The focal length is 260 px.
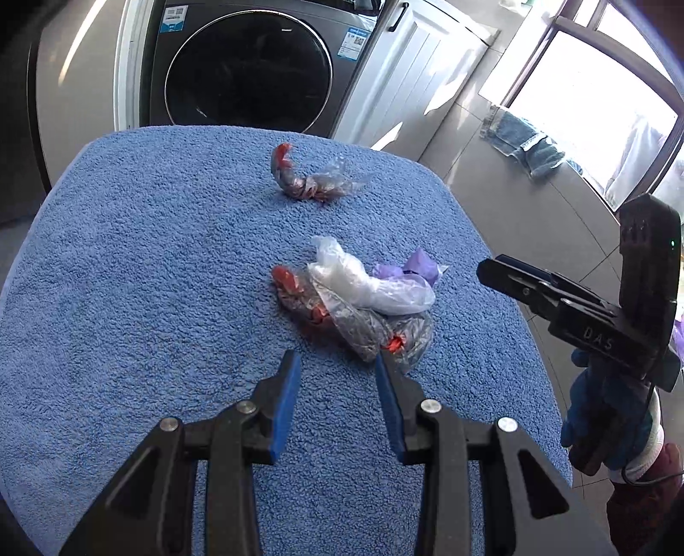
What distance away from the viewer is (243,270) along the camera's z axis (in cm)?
18.7

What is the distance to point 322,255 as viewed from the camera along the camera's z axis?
7.36 inches

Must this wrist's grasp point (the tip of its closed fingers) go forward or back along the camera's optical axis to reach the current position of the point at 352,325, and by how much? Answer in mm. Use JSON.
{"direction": "forward", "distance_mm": 28}

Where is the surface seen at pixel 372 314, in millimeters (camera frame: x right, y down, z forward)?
(22, 17, 169)

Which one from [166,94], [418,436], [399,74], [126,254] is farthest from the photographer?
[399,74]

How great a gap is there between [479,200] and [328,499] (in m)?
0.899

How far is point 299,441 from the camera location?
0.440 feet

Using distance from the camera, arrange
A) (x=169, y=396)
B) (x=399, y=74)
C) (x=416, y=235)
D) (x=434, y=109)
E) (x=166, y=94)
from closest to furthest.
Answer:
(x=169, y=396)
(x=416, y=235)
(x=166, y=94)
(x=399, y=74)
(x=434, y=109)

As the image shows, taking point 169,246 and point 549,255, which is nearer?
point 169,246

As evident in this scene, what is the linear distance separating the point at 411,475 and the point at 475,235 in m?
0.334

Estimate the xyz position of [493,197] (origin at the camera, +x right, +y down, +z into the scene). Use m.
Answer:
(0.499, -0.292, 0.704)

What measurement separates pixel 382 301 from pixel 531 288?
3.89 inches

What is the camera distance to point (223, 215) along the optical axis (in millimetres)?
203

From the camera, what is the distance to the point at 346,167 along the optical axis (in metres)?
0.263

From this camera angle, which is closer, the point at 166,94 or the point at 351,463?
the point at 351,463

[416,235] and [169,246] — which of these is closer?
[169,246]

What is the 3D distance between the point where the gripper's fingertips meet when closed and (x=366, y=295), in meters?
0.051

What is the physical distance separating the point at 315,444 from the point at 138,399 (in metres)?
0.110

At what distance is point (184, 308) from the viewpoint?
0.153 meters

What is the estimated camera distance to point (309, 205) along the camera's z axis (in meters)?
0.251

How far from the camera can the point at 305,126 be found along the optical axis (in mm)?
696

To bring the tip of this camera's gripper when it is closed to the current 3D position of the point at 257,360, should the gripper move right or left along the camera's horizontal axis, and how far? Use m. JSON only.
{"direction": "left", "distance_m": 0.050}

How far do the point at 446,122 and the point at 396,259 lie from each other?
912mm

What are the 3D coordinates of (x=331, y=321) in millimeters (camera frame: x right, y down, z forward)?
(-4, 20, 159)

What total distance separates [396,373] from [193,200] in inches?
8.73

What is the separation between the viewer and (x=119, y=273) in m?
0.143

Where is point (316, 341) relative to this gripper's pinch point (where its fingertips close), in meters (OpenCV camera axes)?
(-0.015, 0.001, 0.045)
